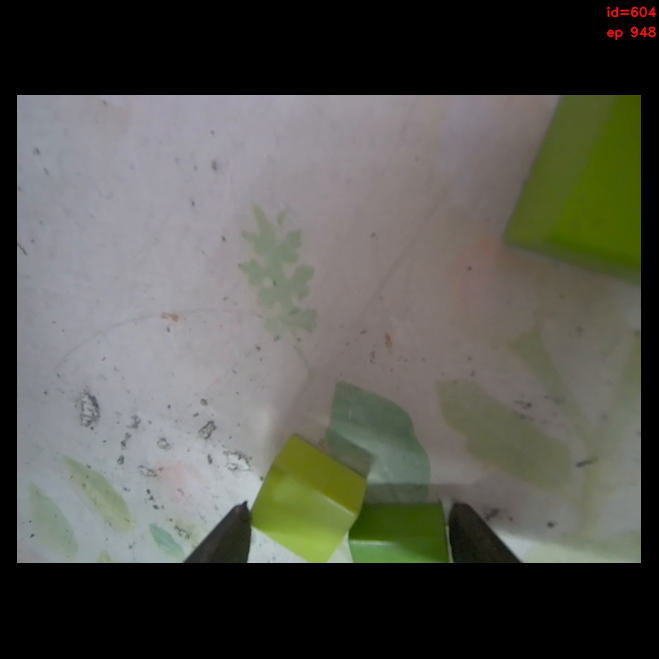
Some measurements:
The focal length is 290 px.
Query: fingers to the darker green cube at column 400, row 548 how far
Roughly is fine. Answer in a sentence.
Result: The fingertips are 18mm from the darker green cube at column 400, row 548.
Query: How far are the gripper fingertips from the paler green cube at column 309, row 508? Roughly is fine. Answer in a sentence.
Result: It's 13mm.
